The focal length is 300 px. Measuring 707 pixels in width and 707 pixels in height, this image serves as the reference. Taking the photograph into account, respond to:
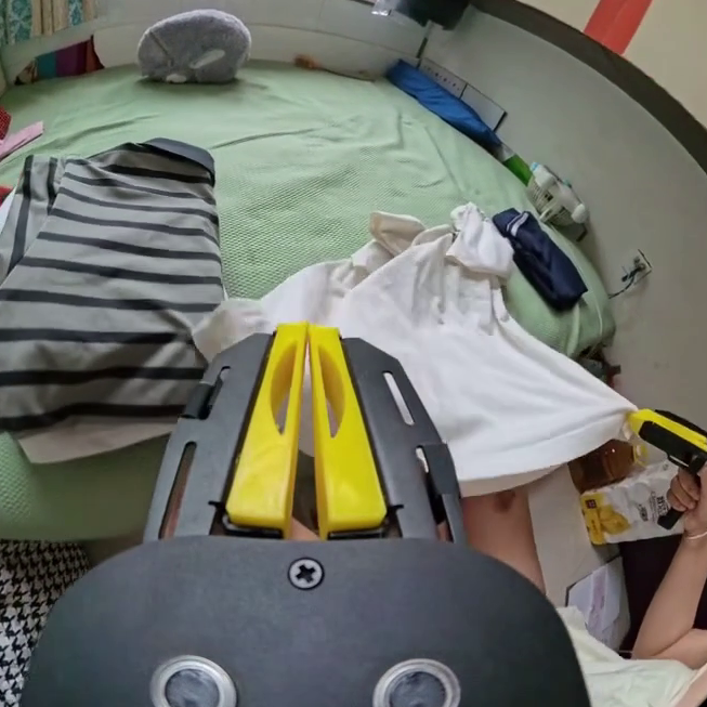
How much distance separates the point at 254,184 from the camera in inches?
20.99

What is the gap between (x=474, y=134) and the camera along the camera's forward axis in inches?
44.44

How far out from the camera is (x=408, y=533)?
64 millimetres

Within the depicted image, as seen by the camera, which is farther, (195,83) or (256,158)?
(195,83)

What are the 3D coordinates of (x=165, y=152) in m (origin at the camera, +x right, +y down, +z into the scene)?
(-0.250, -0.278, 0.308)

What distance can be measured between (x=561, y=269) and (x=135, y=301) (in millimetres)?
958

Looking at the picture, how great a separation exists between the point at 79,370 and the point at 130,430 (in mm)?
86

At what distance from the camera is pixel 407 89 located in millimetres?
1228

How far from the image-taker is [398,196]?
0.673 metres

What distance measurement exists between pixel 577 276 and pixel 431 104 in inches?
42.84

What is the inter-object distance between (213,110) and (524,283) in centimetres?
99.9

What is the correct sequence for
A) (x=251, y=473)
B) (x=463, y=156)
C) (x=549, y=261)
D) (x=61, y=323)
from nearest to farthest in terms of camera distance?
1. (x=251, y=473)
2. (x=61, y=323)
3. (x=549, y=261)
4. (x=463, y=156)

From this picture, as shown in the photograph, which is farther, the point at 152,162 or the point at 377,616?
the point at 152,162

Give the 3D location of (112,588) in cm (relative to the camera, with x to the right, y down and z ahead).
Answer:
(-4.5, 4.7, 3.6)

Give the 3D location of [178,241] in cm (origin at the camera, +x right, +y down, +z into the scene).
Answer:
(-20.0, -13.0, 29.9)

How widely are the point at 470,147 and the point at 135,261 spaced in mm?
1331

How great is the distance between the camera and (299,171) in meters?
0.595

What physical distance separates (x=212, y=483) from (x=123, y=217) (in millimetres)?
352

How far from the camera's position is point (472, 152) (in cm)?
104.5

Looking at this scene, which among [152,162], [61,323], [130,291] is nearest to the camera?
[61,323]

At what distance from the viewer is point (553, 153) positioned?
101.6 cm

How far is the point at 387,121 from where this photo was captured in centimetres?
92.1
